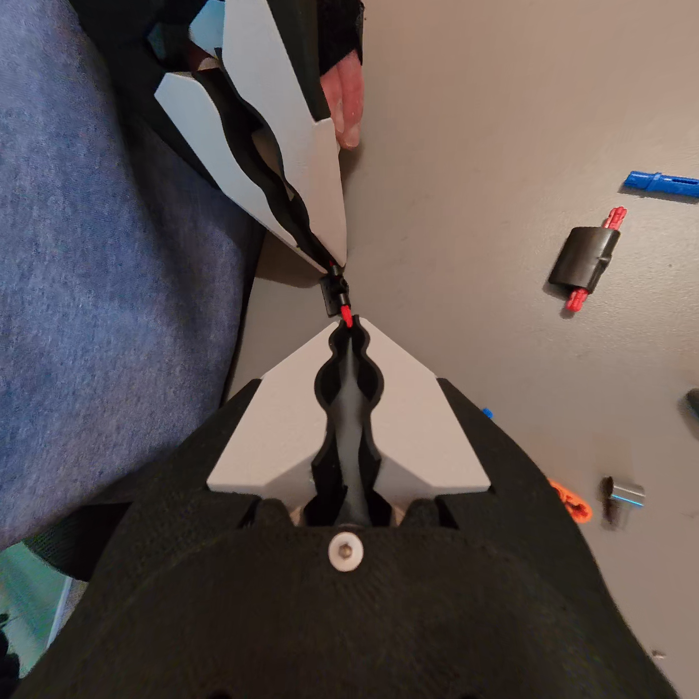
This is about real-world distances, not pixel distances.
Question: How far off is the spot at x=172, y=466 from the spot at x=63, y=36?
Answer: 17.1 cm

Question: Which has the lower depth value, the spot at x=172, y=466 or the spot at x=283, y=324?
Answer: the spot at x=172, y=466

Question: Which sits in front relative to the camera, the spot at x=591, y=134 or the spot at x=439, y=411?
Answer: the spot at x=439, y=411

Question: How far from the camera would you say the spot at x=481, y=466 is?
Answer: 6.8 cm

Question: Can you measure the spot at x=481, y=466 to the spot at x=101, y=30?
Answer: 19.6 cm

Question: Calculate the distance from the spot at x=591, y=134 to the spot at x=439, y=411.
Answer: 13.7 cm

